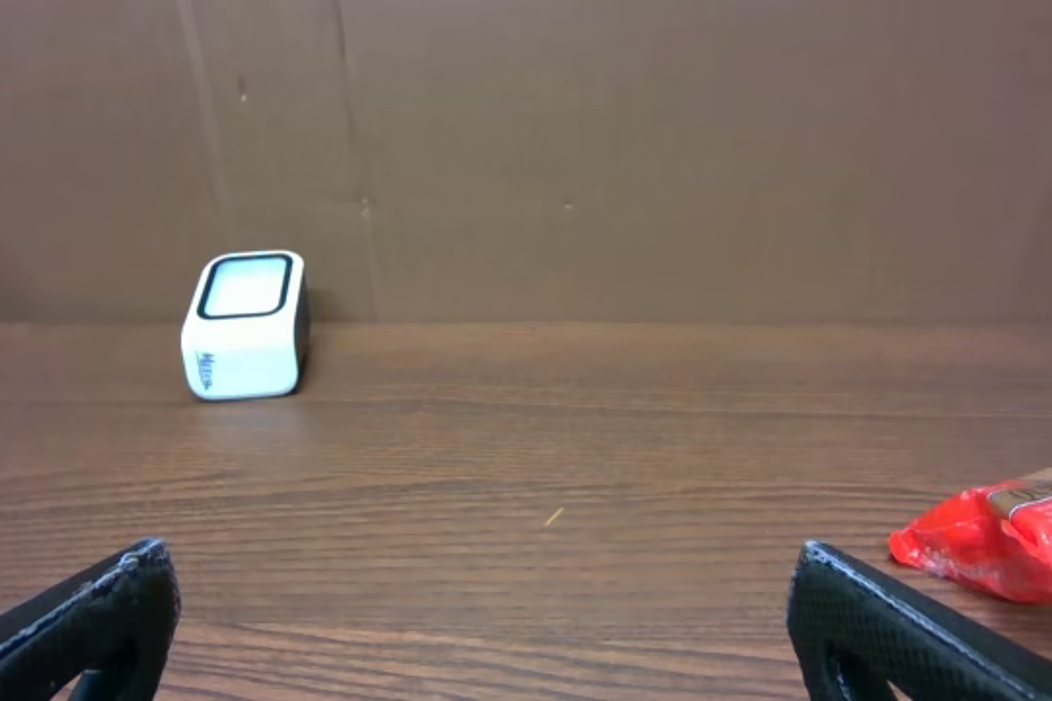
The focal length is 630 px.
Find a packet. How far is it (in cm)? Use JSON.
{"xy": [1012, 538], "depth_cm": 27.7}
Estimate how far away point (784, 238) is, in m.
0.576
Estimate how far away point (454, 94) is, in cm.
54.7
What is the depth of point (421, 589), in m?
0.330
